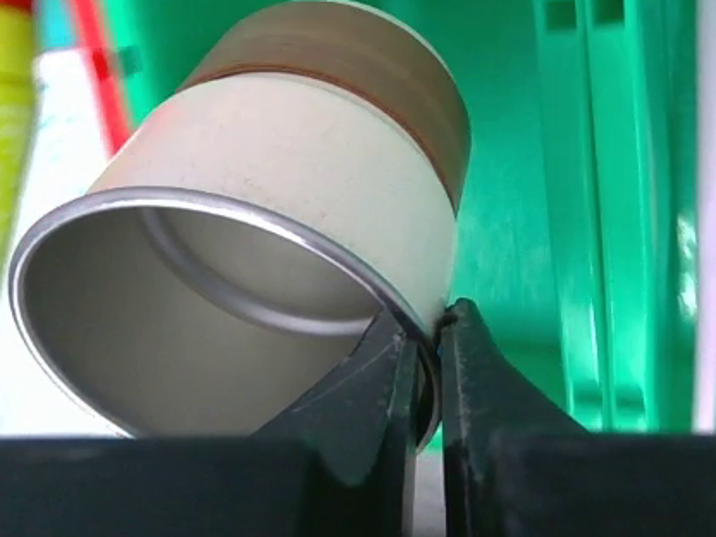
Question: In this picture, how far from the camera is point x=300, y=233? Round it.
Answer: approx. 11 centimeters

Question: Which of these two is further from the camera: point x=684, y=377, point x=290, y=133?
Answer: point x=684, y=377

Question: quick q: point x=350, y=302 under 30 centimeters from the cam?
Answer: yes

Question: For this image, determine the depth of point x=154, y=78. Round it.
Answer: approx. 19 centimeters

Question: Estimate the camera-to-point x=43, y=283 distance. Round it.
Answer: approx. 14 centimeters

